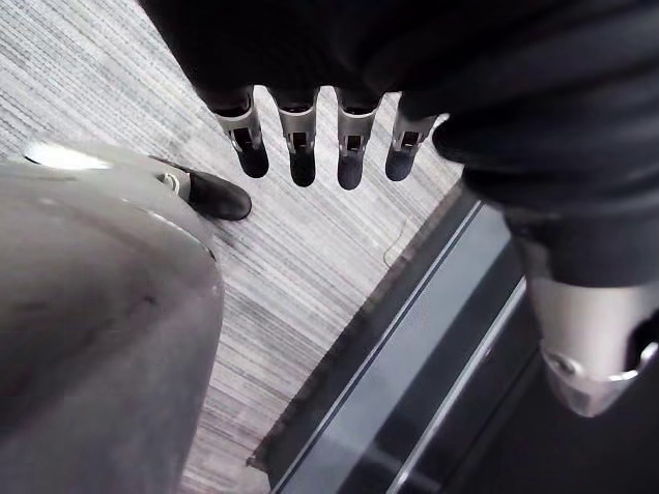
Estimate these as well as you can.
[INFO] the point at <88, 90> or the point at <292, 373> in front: the point at <88, 90>
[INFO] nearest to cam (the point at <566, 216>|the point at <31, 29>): the point at <566, 216>
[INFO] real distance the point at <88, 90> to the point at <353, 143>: 21.2 inches
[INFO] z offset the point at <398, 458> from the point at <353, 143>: 16.3 inches
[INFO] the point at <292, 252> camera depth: 24.1 inches
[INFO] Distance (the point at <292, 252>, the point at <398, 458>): 16.7 inches
